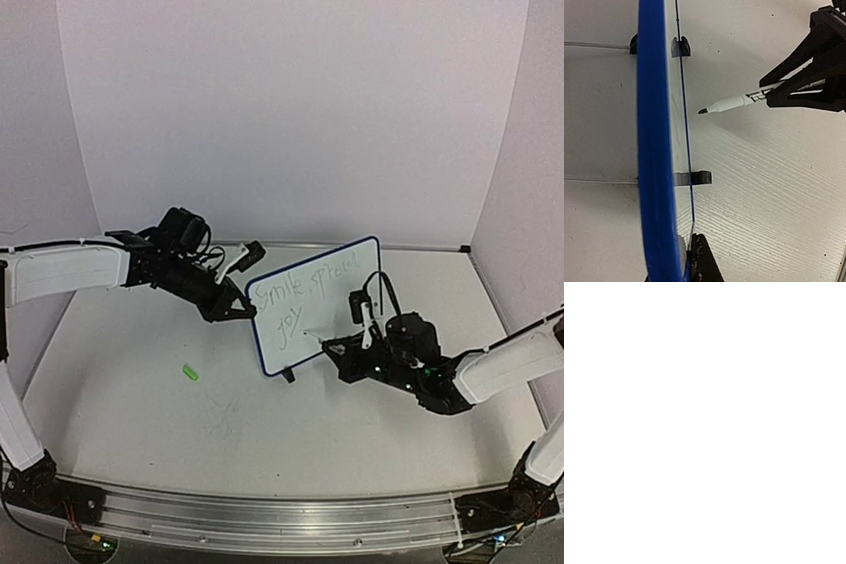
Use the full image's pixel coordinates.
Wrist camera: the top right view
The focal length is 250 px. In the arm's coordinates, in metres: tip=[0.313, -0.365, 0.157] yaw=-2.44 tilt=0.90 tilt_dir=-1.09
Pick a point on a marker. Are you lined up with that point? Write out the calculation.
Marker: at (734, 101)
Spot straight below the gripper: (646, 229)
Offset right in the image ≈ 0.052 m
Offset up in the image ≈ 0.097 m
Image right, in the arm's axes = (cos(yaw), sin(yaw)) = (cos(-2.44), sin(-2.44)) = (-0.764, -0.645)
Image up, in the arm's axes = (-sin(yaw), cos(yaw)) = (0.645, -0.764)
Move = offset right × image right + offset up × image up = 0.052 × (-0.764, -0.645) + 0.097 × (0.645, -0.764) = (0.023, -0.108) m
Goal = tip + move = (0.313, -0.365) + (0.023, -0.108) = (0.336, -0.473) m
Length of the move = √(0.023² + (-0.108)²) = 0.110 m
Lined up (within 0.02 m)? 0.110 ≥ 0.02, so no
